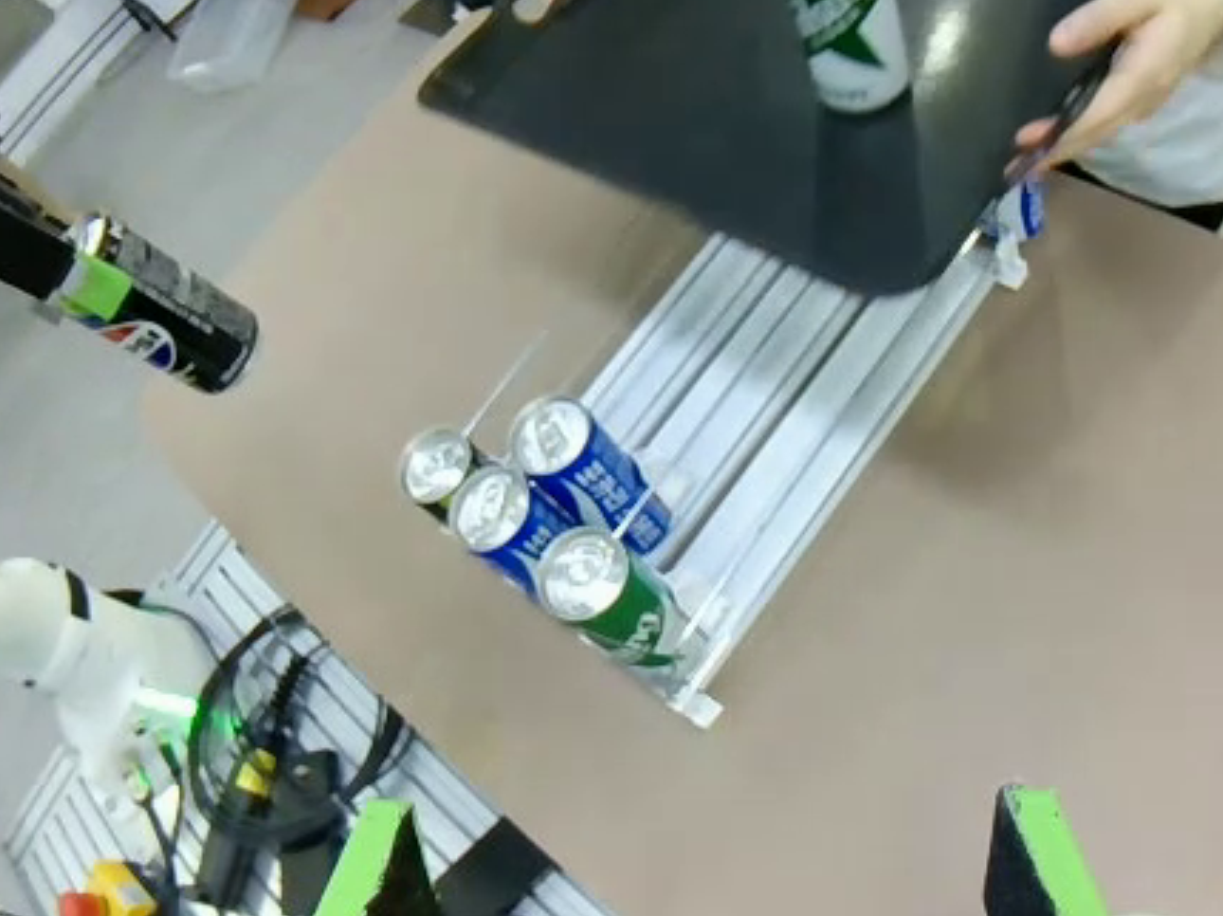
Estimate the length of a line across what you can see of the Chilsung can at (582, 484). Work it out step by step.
Physical size ~ 4.8 cm
Endpoints: (563, 504), (619, 448)
Apparent size = sqrt((619 - 563)**2 + (504 - 448)**2) = 79 px
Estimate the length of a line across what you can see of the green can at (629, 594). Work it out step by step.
Physical size ~ 4.8 cm
Endpoints: (592, 638), (652, 569)
Apparent size = sqrt((652 - 592)**2 + (638 - 569)**2) = 91 px
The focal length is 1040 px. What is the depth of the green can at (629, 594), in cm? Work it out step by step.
Depth = focal length * physical size / apparent size = 1040 * 4.8 / 91 = 54.9 cm
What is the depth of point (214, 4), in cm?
297.9
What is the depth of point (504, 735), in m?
0.667
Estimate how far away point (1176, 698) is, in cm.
54.8
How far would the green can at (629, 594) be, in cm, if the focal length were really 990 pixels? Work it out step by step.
Depth = focal length * physical size / apparent size = 990 * 4.8 / 91 = 52.2 cm
